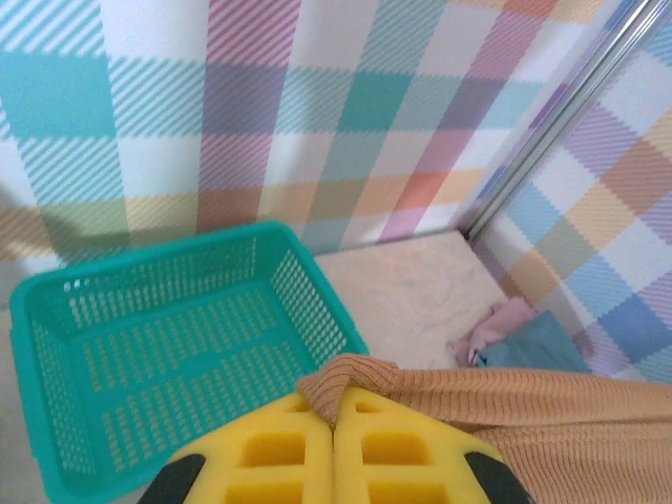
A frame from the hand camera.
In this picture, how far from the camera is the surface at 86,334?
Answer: I'd estimate 0.531 m.
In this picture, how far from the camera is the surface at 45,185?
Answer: Depth: 0.440 m.
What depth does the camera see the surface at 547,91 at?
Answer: The depth is 0.667 m.
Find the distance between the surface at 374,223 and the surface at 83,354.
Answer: Roughly 0.501 m in a straight line.
